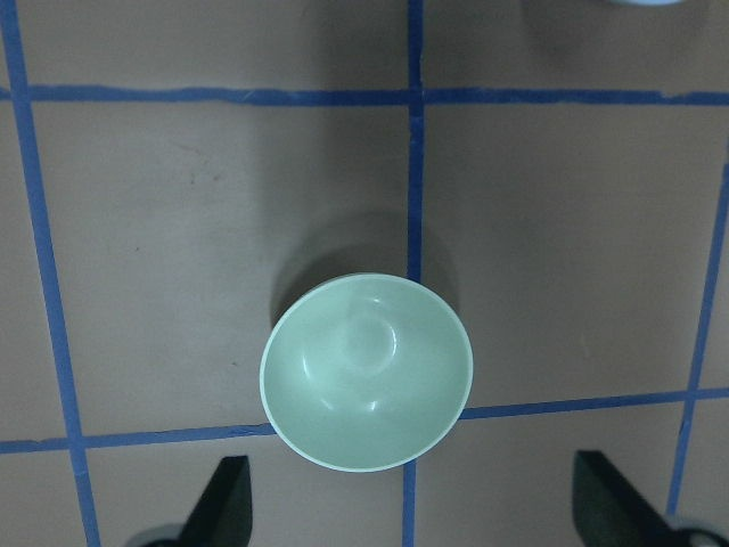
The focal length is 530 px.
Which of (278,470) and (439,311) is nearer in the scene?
(439,311)

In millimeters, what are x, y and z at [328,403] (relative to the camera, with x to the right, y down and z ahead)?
(-27, 90, 370)

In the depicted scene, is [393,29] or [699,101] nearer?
[393,29]

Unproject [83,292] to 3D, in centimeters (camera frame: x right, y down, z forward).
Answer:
(-18.6, 1.1, 34.5)

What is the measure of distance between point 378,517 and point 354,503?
25 millimetres

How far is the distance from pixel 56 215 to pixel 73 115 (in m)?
0.063

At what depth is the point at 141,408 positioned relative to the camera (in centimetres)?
37.2

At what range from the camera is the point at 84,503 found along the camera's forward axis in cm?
38.4

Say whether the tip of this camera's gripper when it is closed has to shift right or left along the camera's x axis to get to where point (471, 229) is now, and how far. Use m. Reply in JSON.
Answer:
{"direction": "right", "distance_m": 0.061}

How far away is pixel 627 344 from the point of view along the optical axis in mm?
419

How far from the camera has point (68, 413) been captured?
0.365 meters

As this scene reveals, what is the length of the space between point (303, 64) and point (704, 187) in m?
0.305

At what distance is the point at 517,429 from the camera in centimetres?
42.5

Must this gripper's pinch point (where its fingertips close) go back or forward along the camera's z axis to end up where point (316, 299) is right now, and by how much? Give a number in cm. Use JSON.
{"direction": "forward", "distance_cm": 17.3}

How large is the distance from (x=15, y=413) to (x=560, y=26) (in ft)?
1.472

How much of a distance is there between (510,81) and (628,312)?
20.1 centimetres

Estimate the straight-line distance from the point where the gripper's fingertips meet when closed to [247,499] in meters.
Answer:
0.048

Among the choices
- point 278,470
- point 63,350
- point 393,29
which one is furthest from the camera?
point 278,470

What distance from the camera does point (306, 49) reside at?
32.7 cm

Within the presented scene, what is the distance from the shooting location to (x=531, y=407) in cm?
42.2

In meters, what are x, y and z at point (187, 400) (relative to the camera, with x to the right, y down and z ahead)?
(-0.128, 0.089, 0.375)

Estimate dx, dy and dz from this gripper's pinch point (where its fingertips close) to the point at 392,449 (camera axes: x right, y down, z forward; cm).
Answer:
(0.4, 6.0, 19.8)

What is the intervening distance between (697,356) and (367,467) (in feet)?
0.953

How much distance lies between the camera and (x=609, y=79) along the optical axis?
0.360 metres

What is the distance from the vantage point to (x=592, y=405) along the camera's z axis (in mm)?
430

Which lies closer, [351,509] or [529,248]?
[529,248]

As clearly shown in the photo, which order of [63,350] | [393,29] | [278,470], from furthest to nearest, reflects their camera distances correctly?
[278,470]
[63,350]
[393,29]
